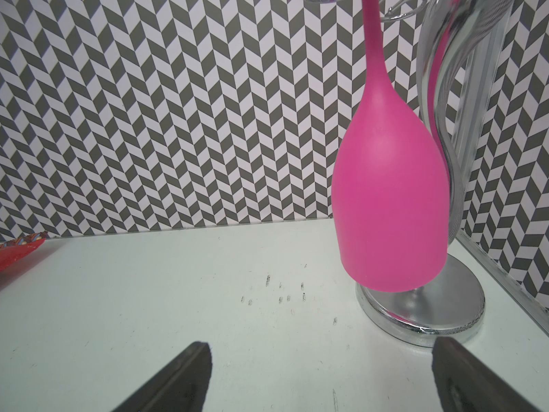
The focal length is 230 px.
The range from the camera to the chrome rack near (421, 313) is twenty-three centimetres.
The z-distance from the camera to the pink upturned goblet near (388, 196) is twelve centimetres.
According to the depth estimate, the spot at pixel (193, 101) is forty-three centimetres from the camera.
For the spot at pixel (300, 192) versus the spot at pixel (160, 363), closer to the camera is the spot at pixel (160, 363).
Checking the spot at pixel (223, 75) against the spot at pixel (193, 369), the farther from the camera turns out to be the spot at pixel (223, 75).
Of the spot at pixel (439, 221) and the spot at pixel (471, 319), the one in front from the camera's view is the spot at pixel (439, 221).
